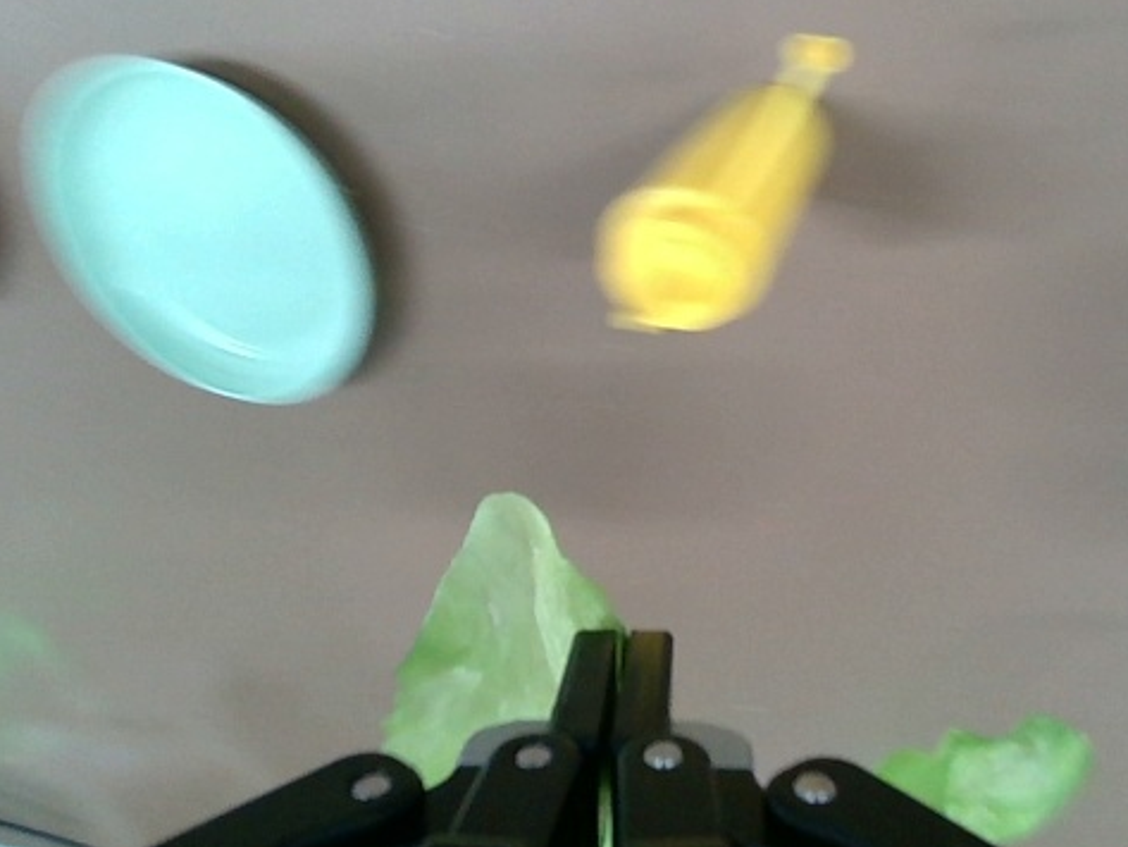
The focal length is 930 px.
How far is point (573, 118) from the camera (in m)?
0.431
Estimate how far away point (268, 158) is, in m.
0.482
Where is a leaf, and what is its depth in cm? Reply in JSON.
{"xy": [1002, 788], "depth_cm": 15.5}
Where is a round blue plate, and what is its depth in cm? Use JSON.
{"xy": [196, 223], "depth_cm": 51.8}
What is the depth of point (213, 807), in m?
0.888
